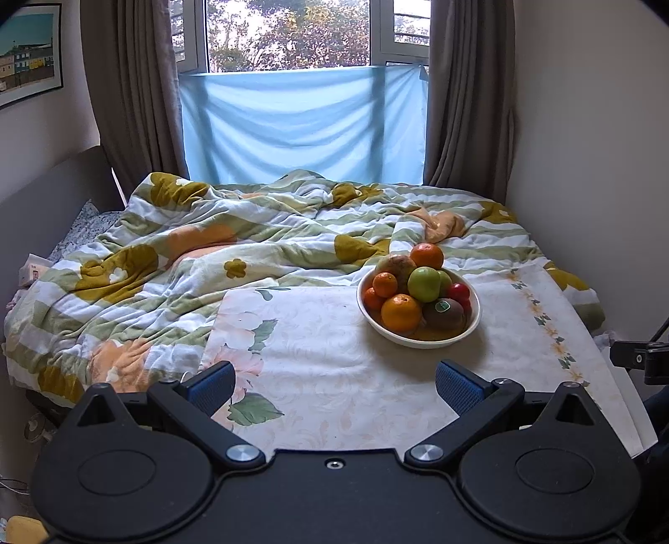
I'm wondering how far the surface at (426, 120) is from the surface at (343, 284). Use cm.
about 106.7 cm

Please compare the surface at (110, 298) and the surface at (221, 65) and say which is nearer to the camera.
the surface at (110, 298)

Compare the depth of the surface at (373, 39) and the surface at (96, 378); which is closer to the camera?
the surface at (96, 378)

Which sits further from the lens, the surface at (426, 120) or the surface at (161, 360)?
the surface at (426, 120)

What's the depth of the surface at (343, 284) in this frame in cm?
about 83.3 cm

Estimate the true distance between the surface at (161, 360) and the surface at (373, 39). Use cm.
about 160.5 cm

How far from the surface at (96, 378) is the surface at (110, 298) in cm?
about 28.2 cm

